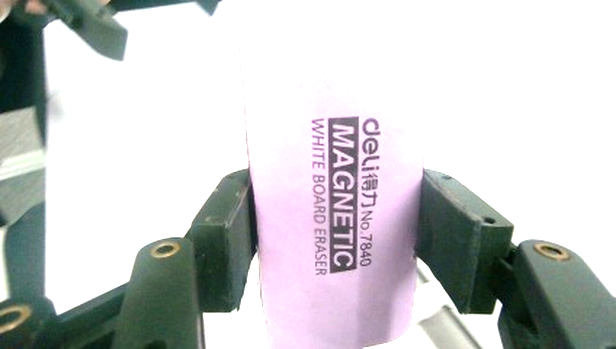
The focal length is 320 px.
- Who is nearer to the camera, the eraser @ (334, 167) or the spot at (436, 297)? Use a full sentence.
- Between the eraser @ (334, 167) and the spot at (436, 297), the one more in the foreground is the eraser @ (334, 167).
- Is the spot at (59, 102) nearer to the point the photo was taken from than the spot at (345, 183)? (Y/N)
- N.
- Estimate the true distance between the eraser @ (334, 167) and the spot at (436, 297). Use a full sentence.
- The eraser @ (334, 167) and the spot at (436, 297) are 0.121m apart.
